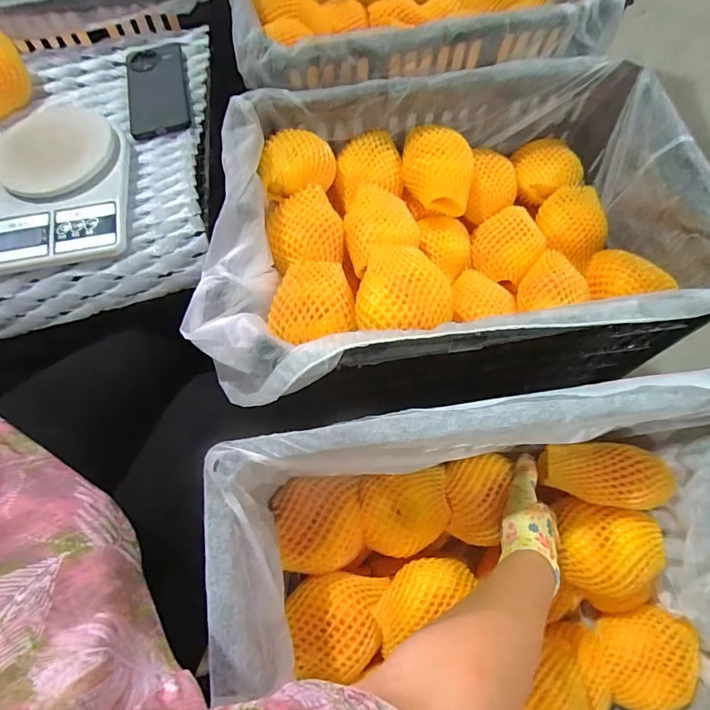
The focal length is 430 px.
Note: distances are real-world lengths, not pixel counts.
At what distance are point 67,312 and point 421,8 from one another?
729mm

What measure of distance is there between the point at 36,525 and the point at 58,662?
98 millimetres

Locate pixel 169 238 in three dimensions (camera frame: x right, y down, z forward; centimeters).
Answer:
(-20.5, -12.9, 47.5)

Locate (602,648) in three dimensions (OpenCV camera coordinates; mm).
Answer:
(271, 322, 472)

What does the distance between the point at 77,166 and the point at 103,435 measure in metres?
0.314

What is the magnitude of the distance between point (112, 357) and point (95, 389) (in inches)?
1.65

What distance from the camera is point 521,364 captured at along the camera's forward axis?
1.696 ft

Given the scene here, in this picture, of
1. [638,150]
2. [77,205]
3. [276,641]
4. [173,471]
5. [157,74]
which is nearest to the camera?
[276,641]

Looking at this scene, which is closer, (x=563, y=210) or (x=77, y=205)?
(x=77, y=205)

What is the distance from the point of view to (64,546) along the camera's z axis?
246mm

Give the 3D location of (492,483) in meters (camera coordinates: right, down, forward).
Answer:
(0.148, 0.138, 0.462)

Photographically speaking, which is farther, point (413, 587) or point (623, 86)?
point (623, 86)

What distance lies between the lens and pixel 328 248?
0.462m

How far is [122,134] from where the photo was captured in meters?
0.537

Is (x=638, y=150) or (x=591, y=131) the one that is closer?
(x=638, y=150)

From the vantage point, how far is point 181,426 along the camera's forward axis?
444 mm

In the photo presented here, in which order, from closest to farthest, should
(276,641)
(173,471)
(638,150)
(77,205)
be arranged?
(276,641)
(173,471)
(77,205)
(638,150)

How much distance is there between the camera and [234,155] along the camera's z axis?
450 mm

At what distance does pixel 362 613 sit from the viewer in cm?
42.3

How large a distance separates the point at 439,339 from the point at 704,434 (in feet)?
0.925

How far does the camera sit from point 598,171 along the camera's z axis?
23.58 inches

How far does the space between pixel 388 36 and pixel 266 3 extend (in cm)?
22.1

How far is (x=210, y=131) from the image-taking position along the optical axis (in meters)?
0.554
